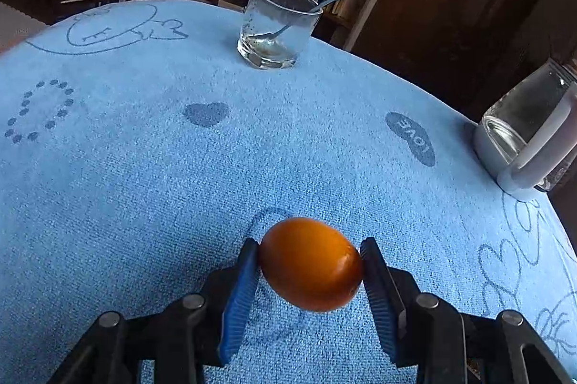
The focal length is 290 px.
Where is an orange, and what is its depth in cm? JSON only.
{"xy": [308, 263], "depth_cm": 10.1}
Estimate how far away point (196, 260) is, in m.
0.13
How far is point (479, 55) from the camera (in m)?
1.44
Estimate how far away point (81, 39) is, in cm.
19.1
